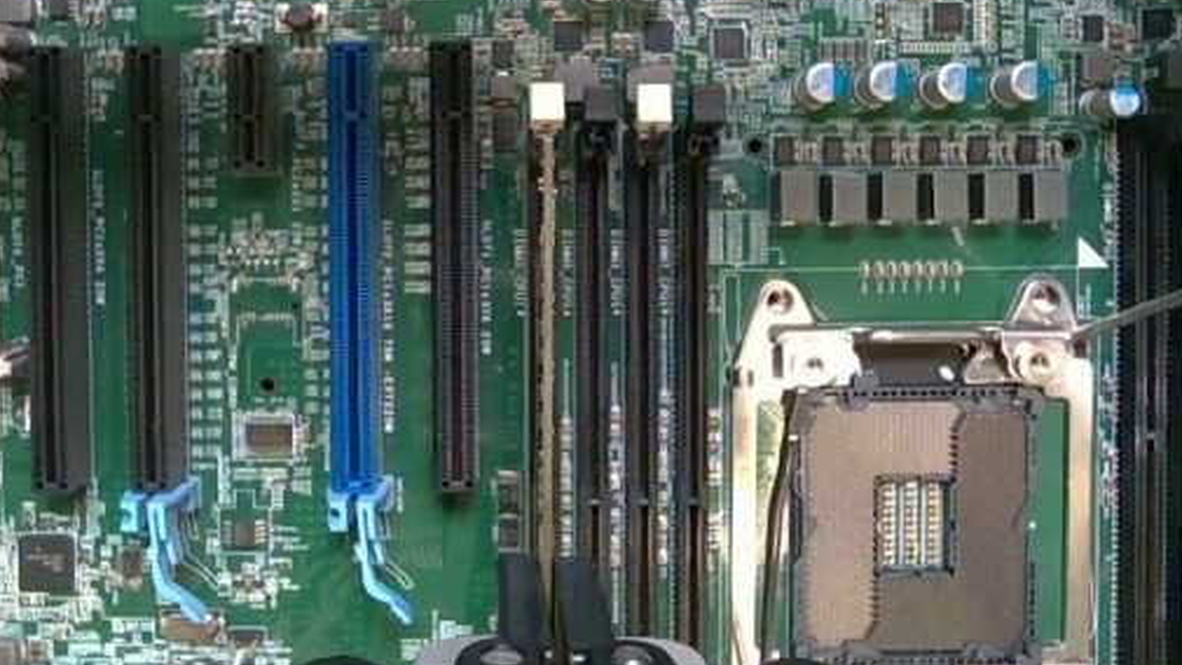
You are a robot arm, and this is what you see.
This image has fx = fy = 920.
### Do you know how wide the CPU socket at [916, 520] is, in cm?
5.0

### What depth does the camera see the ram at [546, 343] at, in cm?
19.0

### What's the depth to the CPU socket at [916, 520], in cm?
19.3

